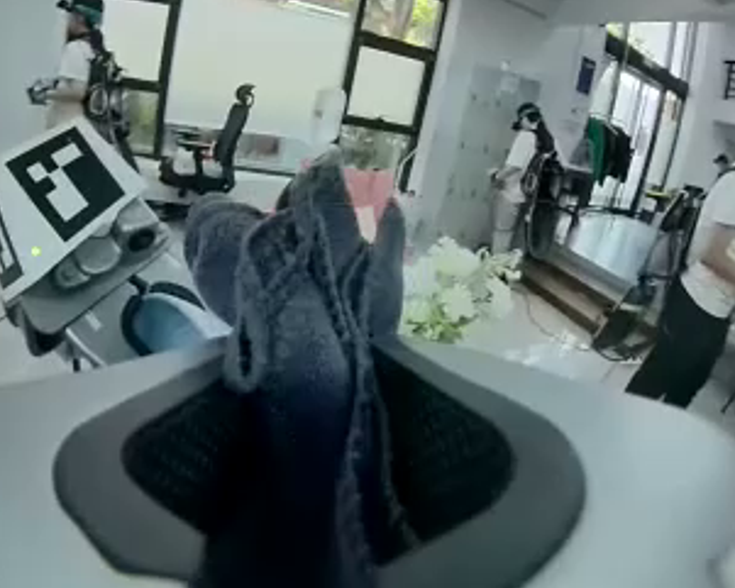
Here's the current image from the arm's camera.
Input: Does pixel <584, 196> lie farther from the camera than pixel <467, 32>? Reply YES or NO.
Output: YES
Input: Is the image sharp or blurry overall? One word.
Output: Blurry
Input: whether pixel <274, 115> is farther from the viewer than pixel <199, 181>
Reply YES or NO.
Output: YES
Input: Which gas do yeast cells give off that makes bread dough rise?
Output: Carbon dioxide
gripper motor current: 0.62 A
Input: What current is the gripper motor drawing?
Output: 0.62 A
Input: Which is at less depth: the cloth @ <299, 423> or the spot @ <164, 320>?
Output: cloth
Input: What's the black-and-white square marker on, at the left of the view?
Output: A tilted white panel
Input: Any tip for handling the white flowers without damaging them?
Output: Grip the stems gently, avoid the petals
